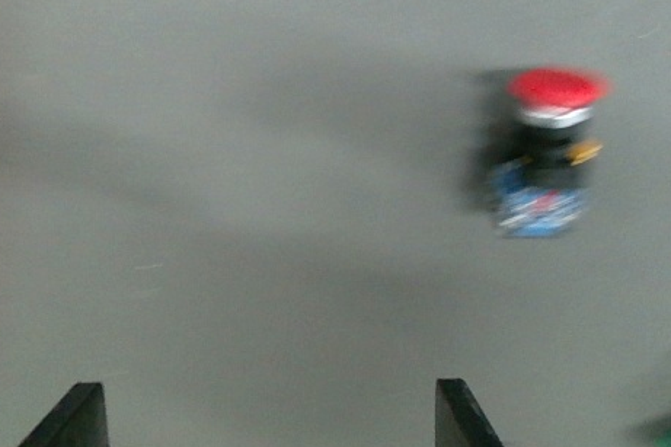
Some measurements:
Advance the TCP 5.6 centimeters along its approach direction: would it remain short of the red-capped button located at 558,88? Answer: yes
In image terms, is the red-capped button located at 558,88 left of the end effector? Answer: no
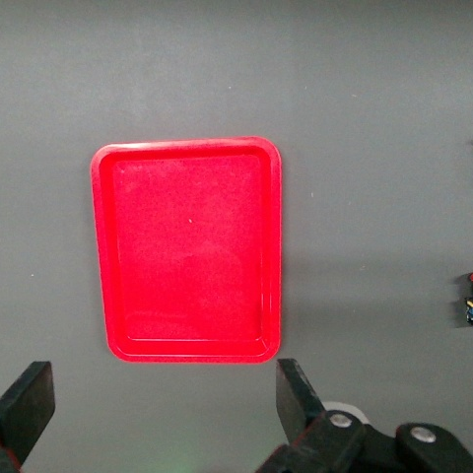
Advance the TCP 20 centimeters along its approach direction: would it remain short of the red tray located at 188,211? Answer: yes
